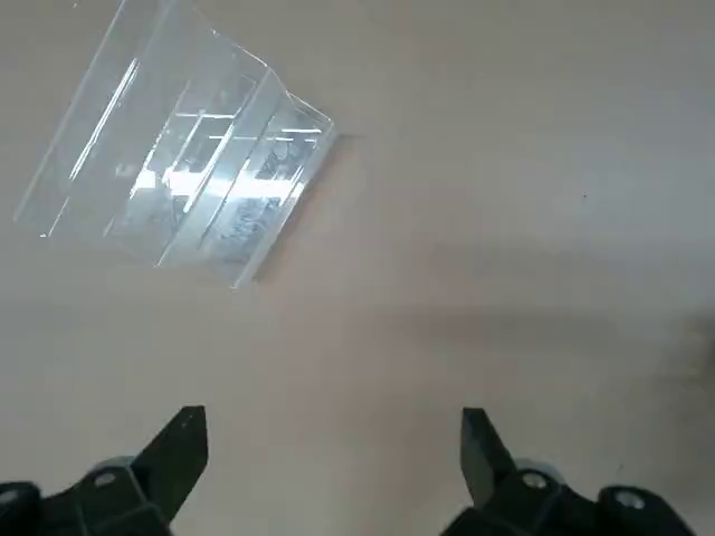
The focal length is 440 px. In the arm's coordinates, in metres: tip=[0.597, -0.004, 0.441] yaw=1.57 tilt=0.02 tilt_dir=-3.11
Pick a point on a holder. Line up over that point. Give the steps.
Holder: at (178, 194)
Going straight down, the gripper lands at: (359, 277)
Error right in the image ~ -0.190 m
Error up in the image ~ 0.105 m
Image right, in the arm's axes = (cos(yaw), sin(yaw)) = (cos(1.57), sin(1.57)) = (0.001, 1.000)
Image up, in the arm's axes = (-sin(yaw), cos(yaw)) = (-1.000, 0.001)
Move = error right * image right + error up * image up = -0.190 * (0.001, 1.000) + 0.105 * (-1.000, 0.001) = (-0.105, -0.190) m
Target = tip + move = (0.597, -0.004) + (-0.105, -0.190) = (0.492, -0.194) m
Length of the move = sqrt((-0.105)**2 + (-0.190)**2) = 0.217 m
Already lined up (within 0.02 m)? 0.217 >= 0.02, so no
